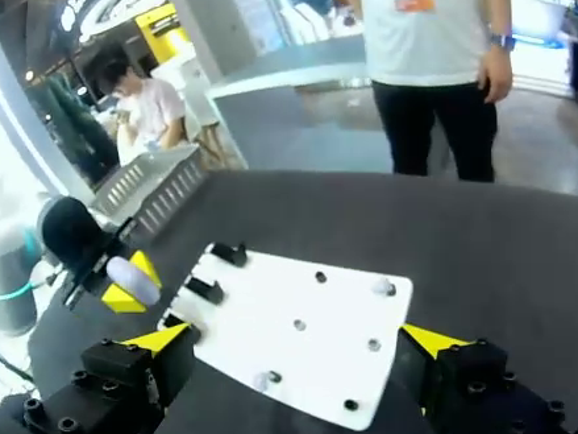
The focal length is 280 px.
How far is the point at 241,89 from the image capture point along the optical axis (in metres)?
1.302

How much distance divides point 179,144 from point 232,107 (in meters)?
0.399

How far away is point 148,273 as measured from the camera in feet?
0.813

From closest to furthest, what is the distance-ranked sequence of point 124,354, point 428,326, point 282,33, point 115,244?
point 124,354, point 428,326, point 115,244, point 282,33

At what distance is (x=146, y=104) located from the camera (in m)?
1.383

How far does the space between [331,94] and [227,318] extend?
8.807ft

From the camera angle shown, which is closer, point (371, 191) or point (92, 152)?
point (371, 191)

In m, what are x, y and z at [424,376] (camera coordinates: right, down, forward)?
(0.045, 0.053, 0.074)

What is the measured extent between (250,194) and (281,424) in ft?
1.214

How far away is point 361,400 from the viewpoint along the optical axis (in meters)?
0.197

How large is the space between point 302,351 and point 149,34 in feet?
18.160

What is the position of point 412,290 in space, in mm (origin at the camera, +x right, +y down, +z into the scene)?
(126, 75, 258)

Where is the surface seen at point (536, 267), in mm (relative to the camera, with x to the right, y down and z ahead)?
(262, 49, 205)

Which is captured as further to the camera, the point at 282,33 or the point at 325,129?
the point at 282,33

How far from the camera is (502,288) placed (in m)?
0.214

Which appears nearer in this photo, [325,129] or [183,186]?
[183,186]

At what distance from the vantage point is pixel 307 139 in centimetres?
202.1

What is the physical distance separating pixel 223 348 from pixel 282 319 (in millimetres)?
79

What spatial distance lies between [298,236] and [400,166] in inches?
26.84

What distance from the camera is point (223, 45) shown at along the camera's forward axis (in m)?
2.218

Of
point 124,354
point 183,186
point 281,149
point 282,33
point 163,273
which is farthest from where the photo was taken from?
point 282,33

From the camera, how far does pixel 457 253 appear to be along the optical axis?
0.867ft

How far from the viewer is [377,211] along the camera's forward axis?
0.355 meters
